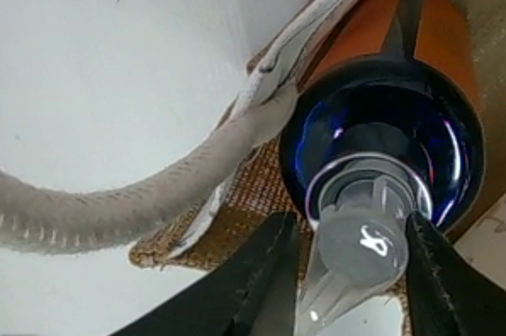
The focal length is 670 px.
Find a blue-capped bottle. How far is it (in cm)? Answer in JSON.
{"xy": [381, 138], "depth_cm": 15.5}
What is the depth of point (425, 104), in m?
0.166
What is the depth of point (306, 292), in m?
0.150
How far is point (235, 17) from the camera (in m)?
0.306
